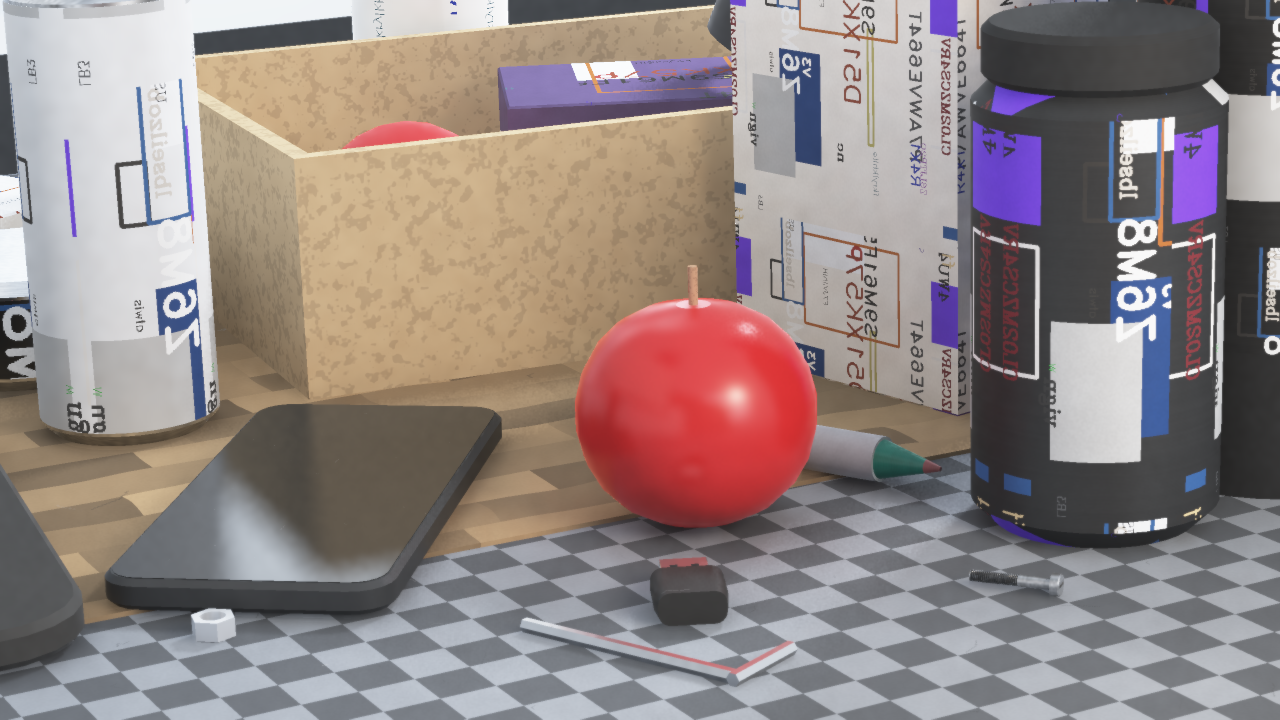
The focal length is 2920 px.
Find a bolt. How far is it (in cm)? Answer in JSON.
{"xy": [1021, 580], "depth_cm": 71.2}
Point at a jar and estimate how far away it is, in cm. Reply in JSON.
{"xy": [1097, 272], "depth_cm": 71.7}
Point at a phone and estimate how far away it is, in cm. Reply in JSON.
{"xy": [309, 511], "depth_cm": 76.1}
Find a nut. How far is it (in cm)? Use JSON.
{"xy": [213, 625], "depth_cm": 69.6}
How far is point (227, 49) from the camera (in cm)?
540.1
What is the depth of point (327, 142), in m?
1.078
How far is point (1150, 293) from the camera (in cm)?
71.9
